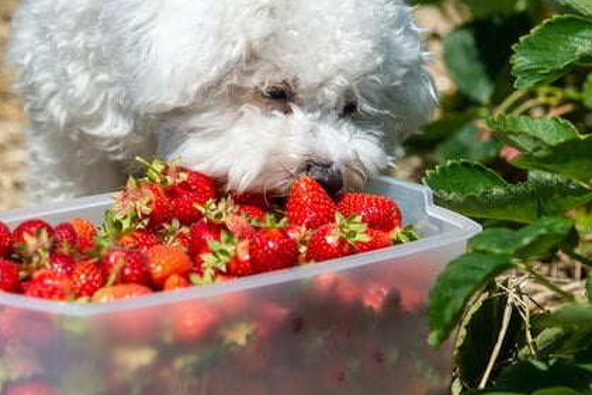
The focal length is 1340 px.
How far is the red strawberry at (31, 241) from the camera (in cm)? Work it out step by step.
Opposite edges: (34, 218), (34, 269)
Physical span ~ 9.1 cm
Span in pixels = 269 - 218 = 51 px
Distance = focal length * physical span / span in pixels = 1340 * 9.1 / 51 = 239.1 cm
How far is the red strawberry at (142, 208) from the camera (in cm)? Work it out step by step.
Opposite edges: (111, 208), (171, 208)
Physical span ~ 11.6 cm
Span in pixels = 171 - 111 = 60 px
Distance = focal length * physical span / span in pixels = 1340 * 11.6 / 60 = 259.1 cm
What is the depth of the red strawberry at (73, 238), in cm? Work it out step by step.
Opposite edges: (54, 232), (97, 232)
Physical span ~ 8.0 cm
Span in pixels = 97 - 54 = 43 px
Distance = focal length * physical span / span in pixels = 1340 * 8.0 / 43 = 249.3 cm
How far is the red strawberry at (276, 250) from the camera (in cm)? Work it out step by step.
Opposite edges: (247, 251), (299, 251)
Physical span ~ 9.1 cm
Span in pixels = 299 - 247 = 52 px
Distance = focal length * physical span / span in pixels = 1340 * 9.1 / 52 = 234.5 cm
